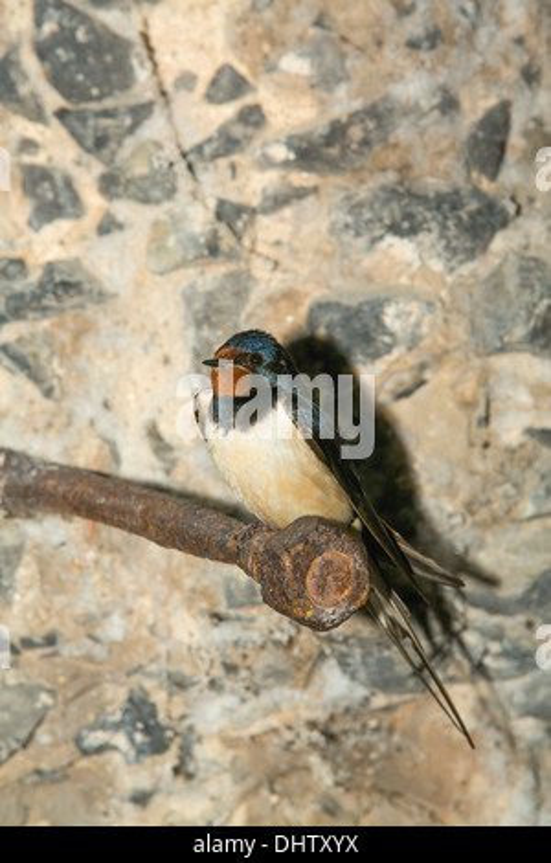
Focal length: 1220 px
<question>How far is the barn swallow from me, looking through this camera?</question>
<answer>0.418 m</answer>
<question>Pixel column 190, row 313 vs pixel column 316, row 559, which is nearer the lens?</question>
<answer>pixel column 316, row 559</answer>
<question>Pixel column 147, row 393 is how far from the camera?</question>
<answer>0.492 m</answer>
